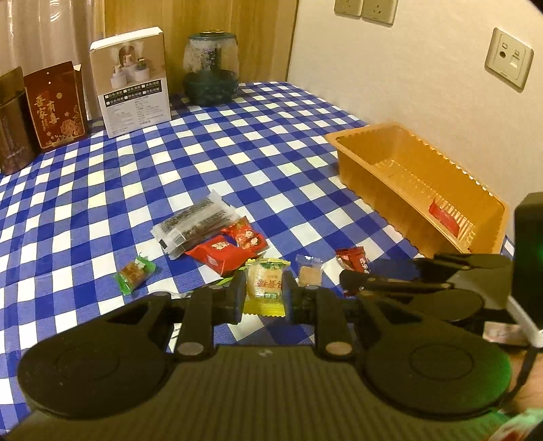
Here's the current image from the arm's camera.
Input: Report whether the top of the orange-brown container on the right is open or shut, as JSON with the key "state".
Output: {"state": "open"}
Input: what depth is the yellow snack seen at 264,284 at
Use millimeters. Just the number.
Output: 144
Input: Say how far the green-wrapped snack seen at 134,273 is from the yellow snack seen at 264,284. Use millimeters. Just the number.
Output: 139
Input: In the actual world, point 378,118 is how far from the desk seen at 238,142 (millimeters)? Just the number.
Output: 331
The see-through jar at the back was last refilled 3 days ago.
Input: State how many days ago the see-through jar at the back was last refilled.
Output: The see-through jar was last refilled 3 days ago.
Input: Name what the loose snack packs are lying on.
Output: A blue and white checked cloth
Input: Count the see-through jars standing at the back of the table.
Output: One jar
